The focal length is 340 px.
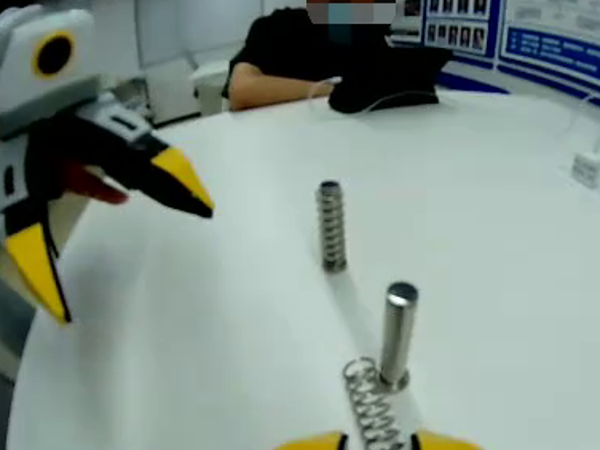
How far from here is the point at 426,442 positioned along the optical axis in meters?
0.079

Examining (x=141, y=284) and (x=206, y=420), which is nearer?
(x=206, y=420)

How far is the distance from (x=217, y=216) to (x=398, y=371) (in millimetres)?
211

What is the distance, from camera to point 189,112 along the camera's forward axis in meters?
4.340

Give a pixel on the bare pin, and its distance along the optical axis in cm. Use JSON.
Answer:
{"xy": [394, 334], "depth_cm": 11.3}

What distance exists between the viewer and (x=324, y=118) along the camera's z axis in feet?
1.740

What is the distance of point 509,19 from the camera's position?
6.286 ft

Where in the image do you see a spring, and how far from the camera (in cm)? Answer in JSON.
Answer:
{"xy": [372, 410], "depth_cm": 12.5}

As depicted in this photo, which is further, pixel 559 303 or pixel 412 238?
pixel 412 238

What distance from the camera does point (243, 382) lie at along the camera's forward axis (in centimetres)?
14.9

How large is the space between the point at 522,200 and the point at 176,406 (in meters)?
0.321

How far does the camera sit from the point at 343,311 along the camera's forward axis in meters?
0.180

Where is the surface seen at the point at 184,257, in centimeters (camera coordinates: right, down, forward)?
(-8.9, 2.2, 24.4)

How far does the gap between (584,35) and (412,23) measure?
7.298ft

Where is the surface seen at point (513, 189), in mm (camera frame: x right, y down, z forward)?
(208, -43, 286)

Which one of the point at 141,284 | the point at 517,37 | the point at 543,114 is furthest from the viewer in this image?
the point at 517,37

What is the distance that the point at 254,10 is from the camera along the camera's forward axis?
3.819m

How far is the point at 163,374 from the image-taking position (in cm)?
15.7

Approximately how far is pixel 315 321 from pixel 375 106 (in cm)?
48.3
